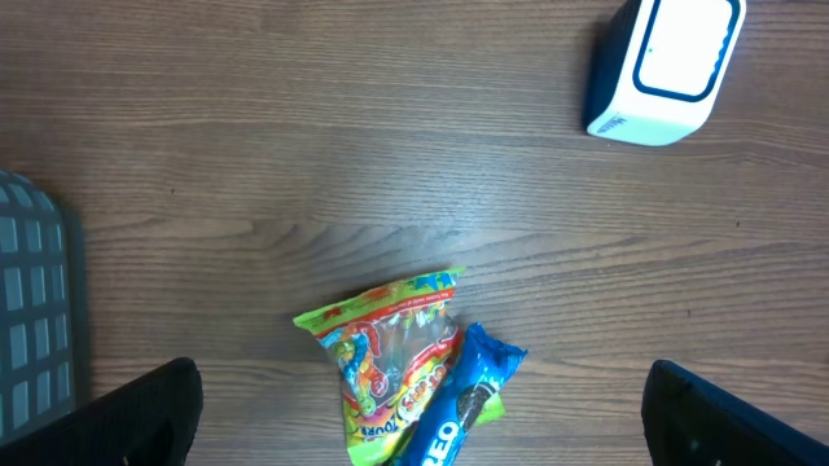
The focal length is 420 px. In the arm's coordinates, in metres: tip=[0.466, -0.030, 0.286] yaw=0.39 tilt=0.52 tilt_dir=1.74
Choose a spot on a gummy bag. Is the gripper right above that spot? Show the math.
Gummy bag: pixel (386, 332)
Spot straight below the gripper: (375, 290)
Offset right in the image ≈ 0.008 m
Offset up in the image ≈ -0.030 m
Image right, in the arm's axes = (cos(yaw), sin(yaw)) = (cos(0.39), sin(0.39)) = (0.925, 0.380)
Image up, in the arm's axes = (-sin(yaw), cos(yaw)) = (-0.380, 0.925)
Move = offset right × image right + offset up × image up = 0.008 × (0.925, 0.380) + (-0.030) × (-0.380, 0.925) = (0.019, -0.025) m
New position = tip + move = (0.466, -0.030) + (0.019, -0.025) = (0.485, -0.055) m
Length of the move = √(0.019² + (-0.025)²) = 0.031 m
Lined up (within 0.02 m)? 0.031 ≥ 0.02, so no
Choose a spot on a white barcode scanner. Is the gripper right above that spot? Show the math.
White barcode scanner: pixel (661, 60)
Spot straight below the gripper: (375, 290)
Offset right in the image ≈ 0.228 m
Offset up in the image ≈ 0.193 m
Image right, in the arm's axes = (cos(yaw), sin(yaw)) = (cos(0.39), sin(0.39)) = (0.925, 0.380)
Image up, in the arm's axes = (-sin(yaw), cos(yaw)) = (-0.380, 0.925)
Move = offset right × image right + offset up × image up = 0.228 × (0.925, 0.380) + 0.193 × (-0.380, 0.925) = (0.138, 0.265) m
New position = tip + move = (0.466, -0.030) + (0.138, 0.265) = (0.604, 0.235) m
Length of the move = √(0.138² + 0.265²) = 0.299 m
Lined up (within 0.02 m)? 0.299 ≥ 0.02, so no
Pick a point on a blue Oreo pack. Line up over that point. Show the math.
Blue Oreo pack: pixel (487, 364)
Spot straight below the gripper: (375, 290)
Offset right in the image ≈ 0.090 m
Offset up in the image ≈ -0.057 m
Image right, in the arm's axes = (cos(yaw), sin(yaw)) = (cos(0.39), sin(0.39)) = (0.925, 0.380)
Image up, in the arm's axes = (-sin(yaw), cos(yaw)) = (-0.380, 0.925)
Move = offset right × image right + offset up × image up = 0.090 × (0.925, 0.380) + (-0.057) × (-0.380, 0.925) = (0.105, -0.019) m
New position = tip + move = (0.466, -0.030) + (0.105, -0.019) = (0.571, -0.049) m
Length of the move = √(0.105² + (-0.019)²) = 0.107 m
Lined up before the move (within 0.02 m)? 0.107 ≥ 0.02, so no
